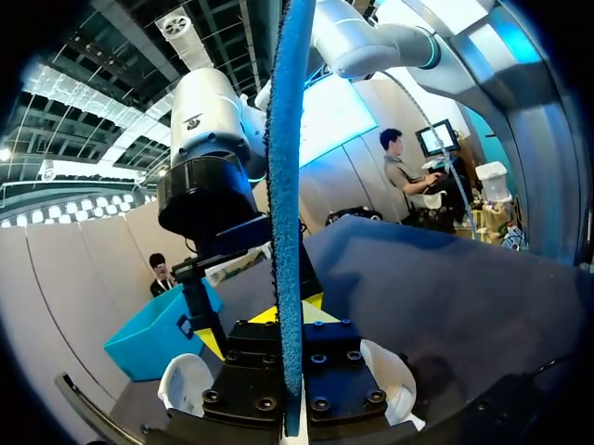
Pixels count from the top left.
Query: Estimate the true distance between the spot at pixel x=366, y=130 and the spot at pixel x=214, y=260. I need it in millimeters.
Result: around 1762 millimeters
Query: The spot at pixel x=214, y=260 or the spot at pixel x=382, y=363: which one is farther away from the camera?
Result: the spot at pixel x=214, y=260
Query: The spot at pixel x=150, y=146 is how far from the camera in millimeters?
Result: around 4372 millimeters
